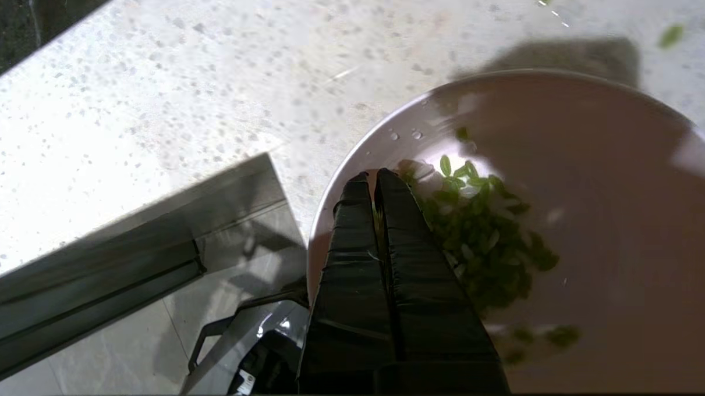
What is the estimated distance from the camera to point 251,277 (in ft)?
3.52

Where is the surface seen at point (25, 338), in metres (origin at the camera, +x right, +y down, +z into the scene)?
(-0.554, 0.237, 0.622)

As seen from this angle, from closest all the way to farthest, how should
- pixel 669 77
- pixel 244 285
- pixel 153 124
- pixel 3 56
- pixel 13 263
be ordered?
pixel 669 77 < pixel 153 124 < pixel 13 263 < pixel 3 56 < pixel 244 285

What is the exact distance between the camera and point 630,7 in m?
0.13

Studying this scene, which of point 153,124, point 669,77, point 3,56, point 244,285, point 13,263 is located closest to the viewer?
point 669,77

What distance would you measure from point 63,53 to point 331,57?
14.1 centimetres

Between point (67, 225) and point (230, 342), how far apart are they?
72.7 centimetres

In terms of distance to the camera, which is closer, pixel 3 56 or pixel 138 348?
pixel 3 56

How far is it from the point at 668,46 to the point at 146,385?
1.36 metres

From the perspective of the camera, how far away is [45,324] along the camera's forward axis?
65.3 cm

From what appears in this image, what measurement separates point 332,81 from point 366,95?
0.051ft

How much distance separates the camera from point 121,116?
0.596 ft

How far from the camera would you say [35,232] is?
20.1 cm

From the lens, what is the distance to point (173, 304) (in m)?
1.08

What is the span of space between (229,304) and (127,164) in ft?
3.23

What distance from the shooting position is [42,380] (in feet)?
3.87

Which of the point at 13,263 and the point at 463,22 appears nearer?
the point at 463,22

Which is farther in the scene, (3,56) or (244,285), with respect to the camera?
(244,285)

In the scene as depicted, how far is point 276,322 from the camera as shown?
2.672ft

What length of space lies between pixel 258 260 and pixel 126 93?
3.059 feet

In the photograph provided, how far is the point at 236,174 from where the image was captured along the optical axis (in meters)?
0.19

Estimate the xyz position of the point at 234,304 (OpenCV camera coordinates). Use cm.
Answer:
(-34.1, 30.8, 106.8)

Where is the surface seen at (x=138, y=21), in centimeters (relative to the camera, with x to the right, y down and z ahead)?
(-10.1, -8.3, 17.5)
